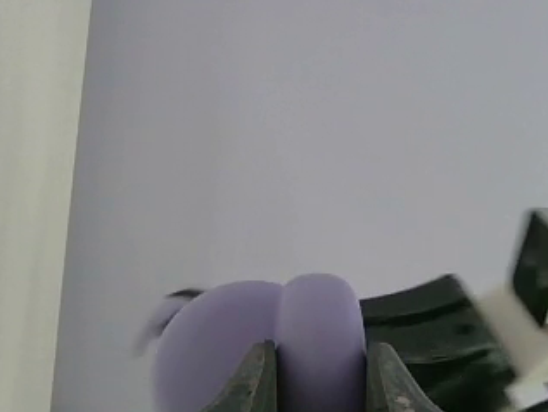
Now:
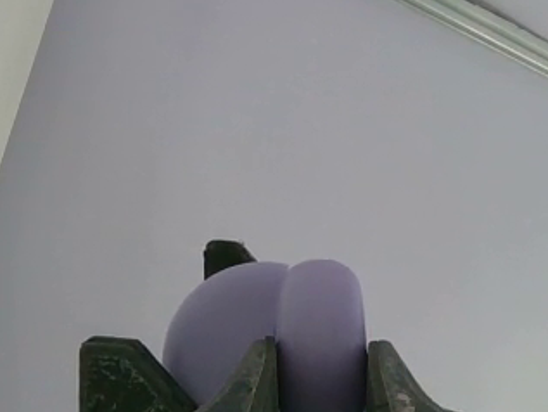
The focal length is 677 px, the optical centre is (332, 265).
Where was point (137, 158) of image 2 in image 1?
[196, 133]
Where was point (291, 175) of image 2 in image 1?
[344, 122]
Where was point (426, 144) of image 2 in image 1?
[475, 65]
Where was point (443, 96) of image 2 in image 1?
[485, 12]
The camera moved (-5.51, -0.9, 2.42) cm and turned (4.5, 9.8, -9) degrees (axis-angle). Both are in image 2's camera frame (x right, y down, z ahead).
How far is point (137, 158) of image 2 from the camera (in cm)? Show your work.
In image 1: (196, 133)
Lens distortion: small
Corrected for the turn = (196, 133) rotated by (-4.5, -9.8, 9) degrees = (93, 153)
Shift in x = 93 - 137 = -44 px
Pixels from centre = 93 - 332 = -239 px
Depth = (focal length × move right - pixels from centre × move ahead) / shift = (677 × (-5.51) - (-239) × 2.42) / (-44) = (-3730.27 - (-578.38)) / (-44) = -3151.89 / (-44) = 71.6 cm
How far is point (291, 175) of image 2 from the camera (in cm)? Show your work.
In image 1: (344, 122)
Lens distortion: small
Corrected for the turn = (344, 122) rotated by (-4.5, -9.8, 9) degrees = (247, 170)
Shift in x = 247 - 291 = -44 px
Pixels from centre = 247 - 332 = -85 px
Depth = (focal length × move right - pixels from centre × move ahead) / shift = (677 × (-5.51) - (-85) × 2.42) / (-44) = (-3730.27 - (-205.7)) / (-44) = -3524.57 / (-44) = 80.1 cm
